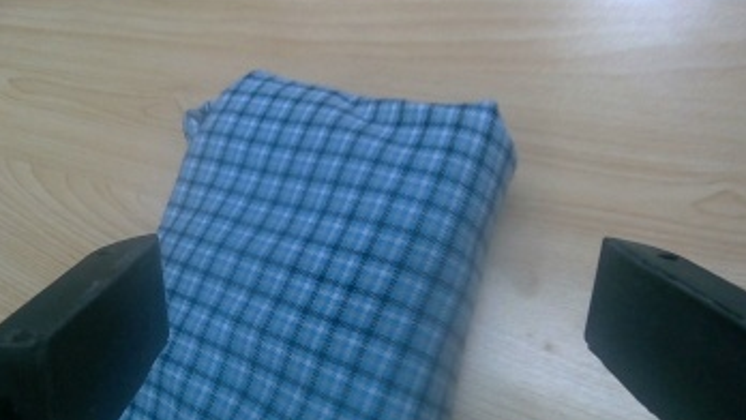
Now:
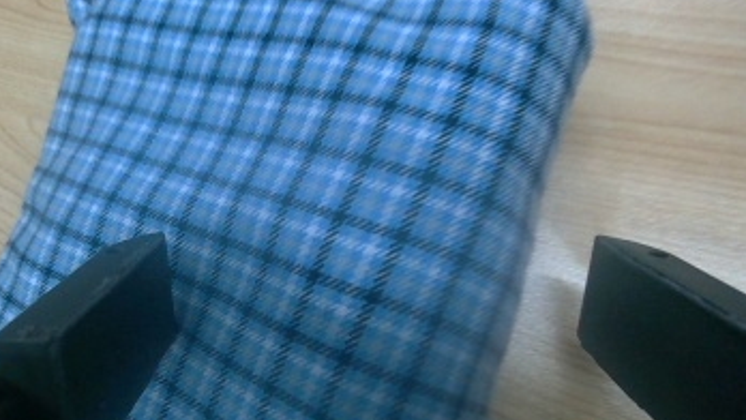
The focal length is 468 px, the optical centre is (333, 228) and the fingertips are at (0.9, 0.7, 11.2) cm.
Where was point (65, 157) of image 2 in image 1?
[184, 220]
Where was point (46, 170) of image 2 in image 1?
[168, 228]
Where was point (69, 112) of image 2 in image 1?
[186, 191]
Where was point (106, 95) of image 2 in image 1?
[212, 181]
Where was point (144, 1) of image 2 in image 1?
[240, 124]
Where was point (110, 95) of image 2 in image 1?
[216, 182]
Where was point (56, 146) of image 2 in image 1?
[175, 213]
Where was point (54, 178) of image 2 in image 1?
[177, 234]
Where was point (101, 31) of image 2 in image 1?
[211, 141]
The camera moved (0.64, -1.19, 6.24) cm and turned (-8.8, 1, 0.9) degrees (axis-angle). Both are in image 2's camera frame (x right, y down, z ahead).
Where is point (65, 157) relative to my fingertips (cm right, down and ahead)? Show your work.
Same point in image 1: (184, 220)
Lens distortion: small
Corrected for the turn = (184, 220) rotated by (8.8, -1, -0.9) degrees = (172, 150)
Disparity in x = 172 − 65 = 107 px
Pixels from centre = 172 − 333 = -161 px
Depth = (focal length × move right − pixels from centre × move ahead) / disparity = (468 × 0.64 − (-161) × 6.24) / 107 = (299.52 − (-1004.64)) / 107 = 1304.16 / 107 = 12.2 cm
Right of the camera = (x − centre x) × depth / focal length = (65 − 333) × 12.2 / 468 = -7.0 cm
Down from the camera = (y − centre y) × depth / focal length = (157 − 228) × 12.2 / 468 = -1.9 cm
From the fingertips = (right, down, depth) − fingertips = (-7.0, -1.9, 12.2) − (0.9, 0.7, 11.2) = (-7.9, -2.6, 1.0) cm
Would the fingertips close on that exact spot? no
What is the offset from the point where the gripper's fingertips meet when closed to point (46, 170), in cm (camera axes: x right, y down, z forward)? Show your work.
Same point in image 1: (168, 228)
Lens distortion: small
Corrected for the turn = (168, 228) rotated by (8.8, -1, -0.9) degrees = (156, 158)
Disparity in x = 156 − 46 = 110 px
Pixels from centre = 156 − 333 = -177 px
Depth = (focal length × move right − pixels from centre × move ahead) / disparity = (468 × 0.64 − (-177) × 6.24) / 110 = (299.52 − (-1104.48)) / 110 = 1404 / 110 = 12.8 cm
Right of the camera = (x − centre x) × depth / focal length = (46 − 333) × 12.8 / 468 = -7.8 cm
Down from the camera = (y − centre y) × depth / focal length = (170 − 228) × 12.8 / 468 = -1.6 cm
From the fingertips = (right, down, depth) − fingertips = (-7.8, -1.6, 12.8) − (0.9, 0.7, 11.2) = (-8.7, -2.3, 1.6) cm
Would the fingertips close on that exact spot? no
